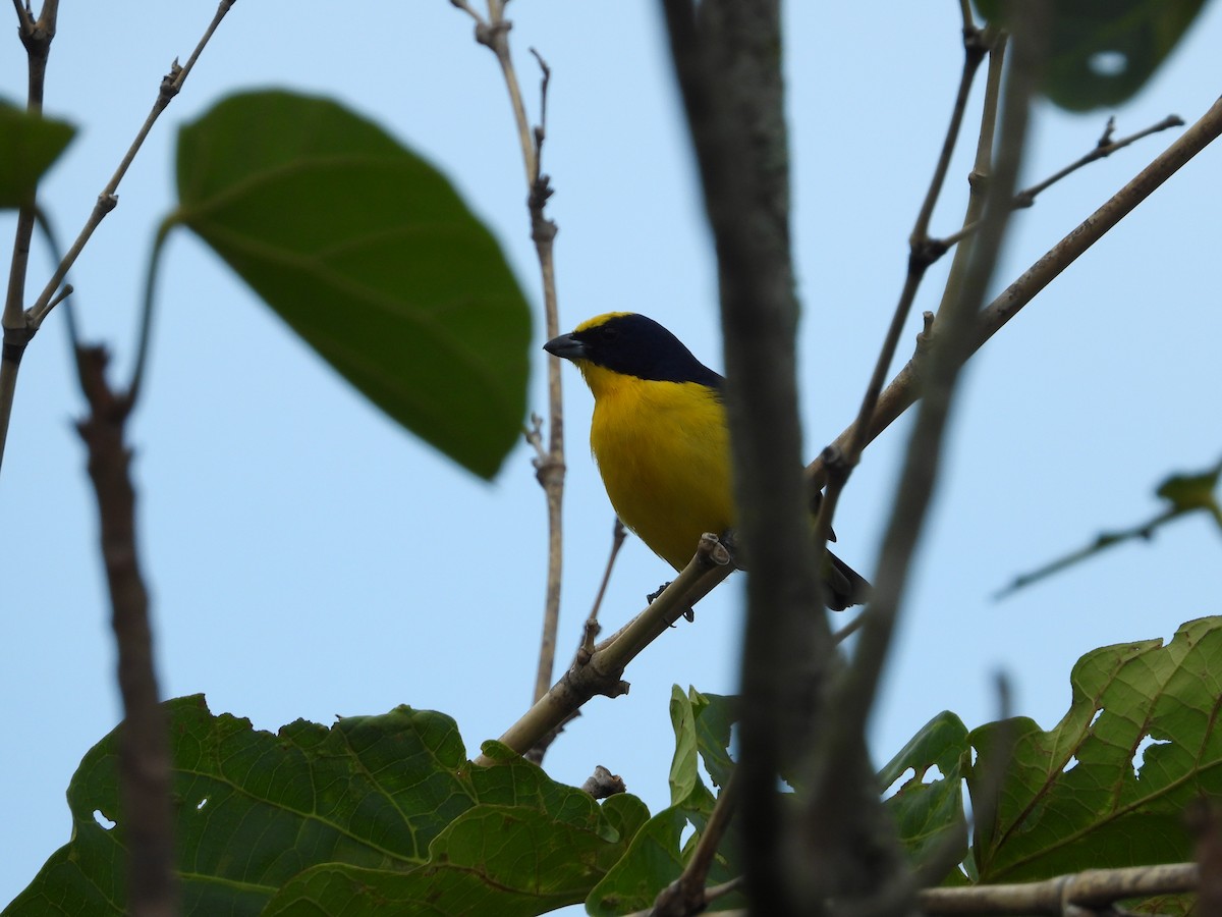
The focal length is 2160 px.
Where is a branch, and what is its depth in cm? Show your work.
Position in the image: (918, 267)
Endpoints: (820, 560), (991, 37)
Span in pixels = √((991 - 820)² + (560 - 37)²) = 550 px
Physical span ≈ 13.2 cm
Distance from the camera = focal length · physical span / span in pixels = 2160 · 13.2 / 550 = 51.8 cm
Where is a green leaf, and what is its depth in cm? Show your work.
Position in the image: (365, 264)
Endpoints: (214, 110), (518, 433)
Span in pixels = √((518 - 214)² + (433 - 110)²) = 444 px
Physical span ≈ 10.6 cm
Distance from the camera = focal length · physical span / span in pixels = 2160 · 10.6 / 444 = 51.6 cm
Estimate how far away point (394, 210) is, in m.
0.509
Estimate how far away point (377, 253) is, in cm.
51.8
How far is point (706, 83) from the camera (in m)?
0.397
